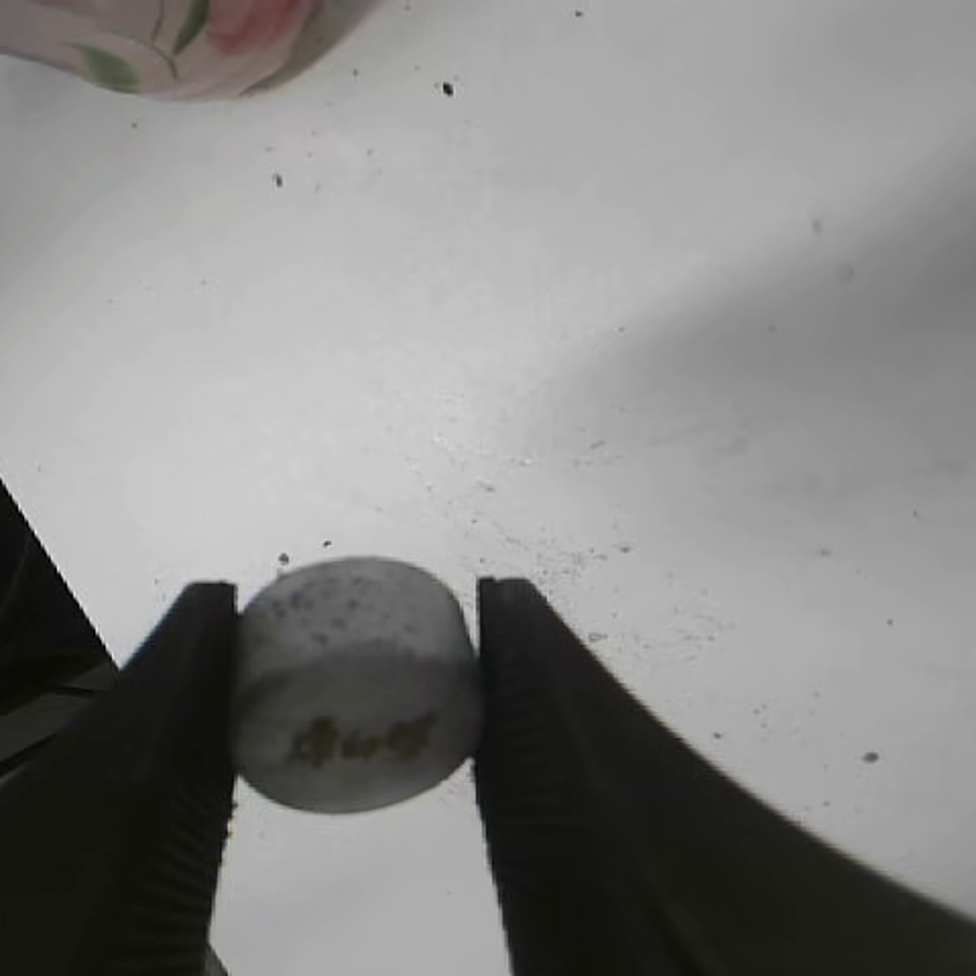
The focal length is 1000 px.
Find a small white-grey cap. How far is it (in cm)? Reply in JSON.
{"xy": [350, 686], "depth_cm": 10.8}
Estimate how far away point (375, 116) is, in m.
0.222
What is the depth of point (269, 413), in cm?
24.8
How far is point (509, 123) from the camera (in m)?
0.212
